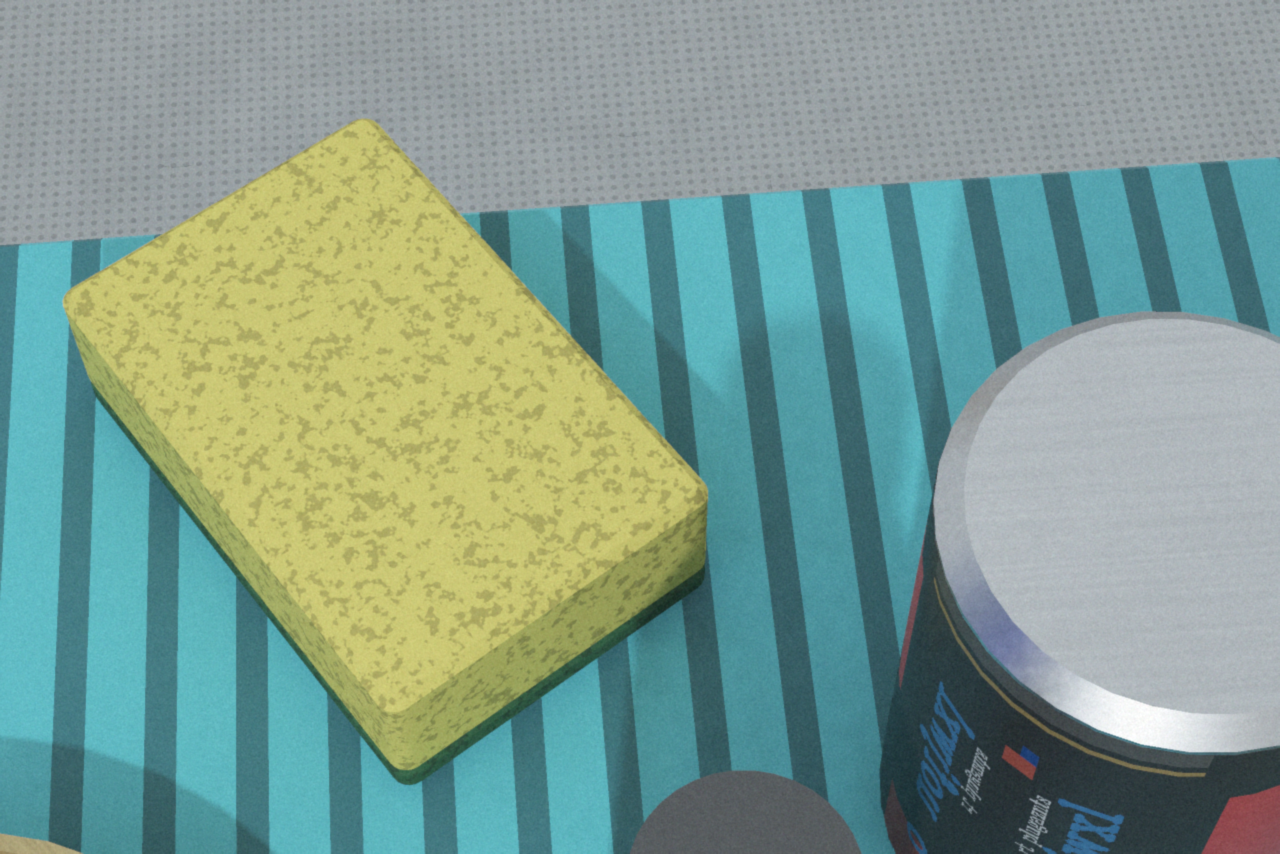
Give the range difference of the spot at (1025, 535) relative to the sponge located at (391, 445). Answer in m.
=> -0.095
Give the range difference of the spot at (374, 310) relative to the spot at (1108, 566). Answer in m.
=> 0.113
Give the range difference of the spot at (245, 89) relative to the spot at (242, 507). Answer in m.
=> 1.207
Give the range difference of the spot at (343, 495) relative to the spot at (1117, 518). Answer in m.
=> 0.088
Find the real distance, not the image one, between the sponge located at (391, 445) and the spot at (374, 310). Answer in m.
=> 0.030
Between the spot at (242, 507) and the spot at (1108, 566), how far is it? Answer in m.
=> 0.166
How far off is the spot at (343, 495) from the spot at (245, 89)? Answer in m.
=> 1.245
